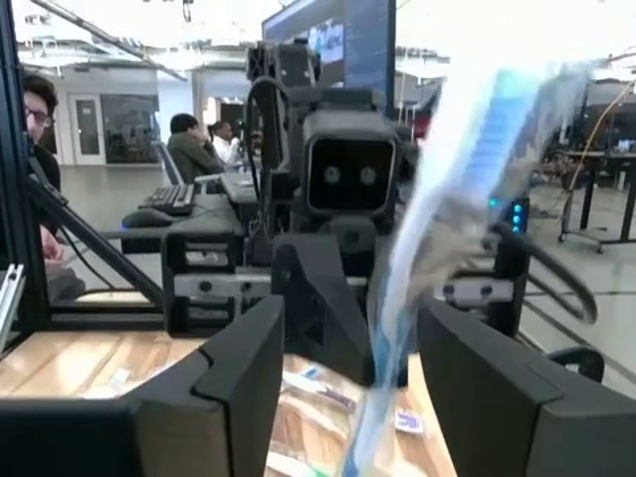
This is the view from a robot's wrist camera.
| jaws-to-wrapped toothbrush @ (456, 187) translation | Right by 0.021 metres, up by 0.034 metres, back by 0.005 metres. |
